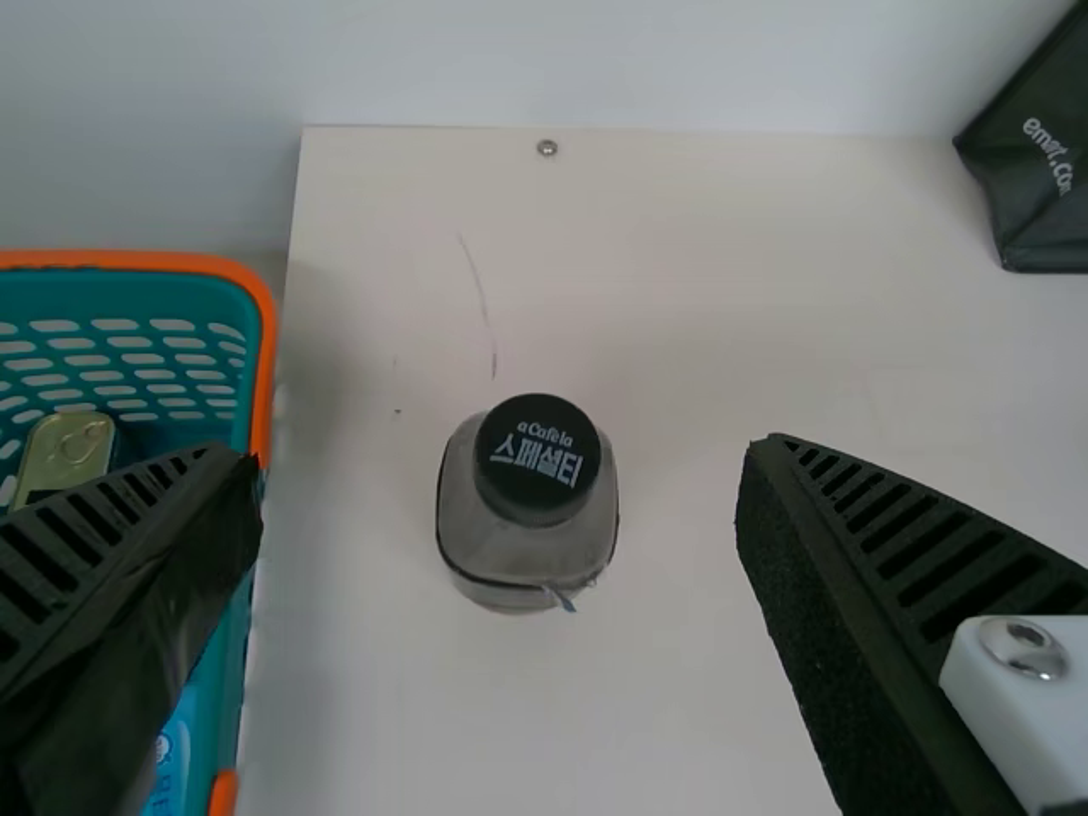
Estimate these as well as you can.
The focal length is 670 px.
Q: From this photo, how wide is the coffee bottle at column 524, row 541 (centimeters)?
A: 6.3 cm
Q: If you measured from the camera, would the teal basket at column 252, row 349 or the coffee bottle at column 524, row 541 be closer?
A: The coffee bottle
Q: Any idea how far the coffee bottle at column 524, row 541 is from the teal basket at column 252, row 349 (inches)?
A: 7.3 in
